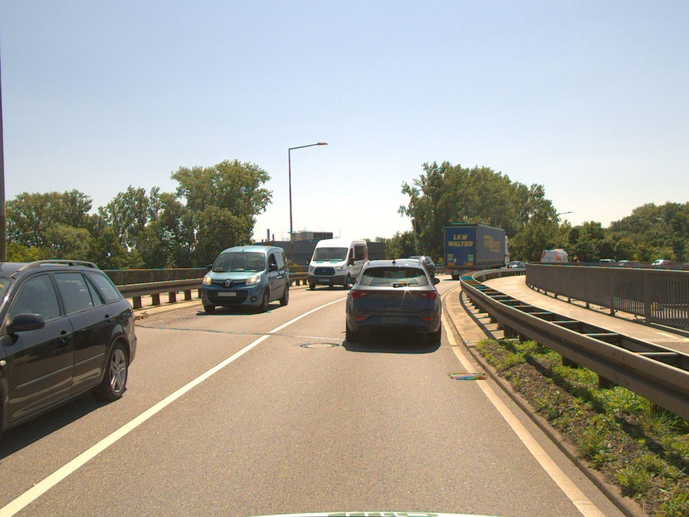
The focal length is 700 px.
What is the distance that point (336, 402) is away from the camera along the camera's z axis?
751 centimetres

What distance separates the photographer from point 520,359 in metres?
8.90

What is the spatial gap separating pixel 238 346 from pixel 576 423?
7.27 metres

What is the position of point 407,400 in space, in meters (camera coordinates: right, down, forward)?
(0.69, 1.49, 7.64)

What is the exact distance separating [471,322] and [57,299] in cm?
1029

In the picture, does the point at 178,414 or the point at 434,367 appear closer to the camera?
the point at 178,414

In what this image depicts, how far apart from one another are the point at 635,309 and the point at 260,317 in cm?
882

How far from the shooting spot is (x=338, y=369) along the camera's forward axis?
31.9 feet

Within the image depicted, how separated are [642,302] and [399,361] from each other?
19.7 ft

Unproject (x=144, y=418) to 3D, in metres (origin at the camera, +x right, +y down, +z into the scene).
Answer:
(-1.90, 1.45, 6.63)

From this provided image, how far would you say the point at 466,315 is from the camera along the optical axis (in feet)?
56.1

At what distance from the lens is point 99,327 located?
6.89 metres

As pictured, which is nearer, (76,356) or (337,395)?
(76,356)

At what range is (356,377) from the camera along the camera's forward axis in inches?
355

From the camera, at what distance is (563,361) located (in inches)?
341

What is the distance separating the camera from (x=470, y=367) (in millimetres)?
9869

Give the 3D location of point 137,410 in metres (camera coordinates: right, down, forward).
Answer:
(-2.09, 1.46, 7.03)

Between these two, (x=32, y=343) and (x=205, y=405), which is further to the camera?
(x=205, y=405)

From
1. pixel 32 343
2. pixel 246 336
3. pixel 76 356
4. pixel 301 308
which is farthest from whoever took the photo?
pixel 301 308

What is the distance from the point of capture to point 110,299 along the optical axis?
7696 mm

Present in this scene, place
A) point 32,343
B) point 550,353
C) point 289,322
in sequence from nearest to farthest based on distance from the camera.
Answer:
point 32,343 → point 550,353 → point 289,322

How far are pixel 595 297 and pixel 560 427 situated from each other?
11.9 metres

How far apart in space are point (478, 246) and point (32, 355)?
4831cm
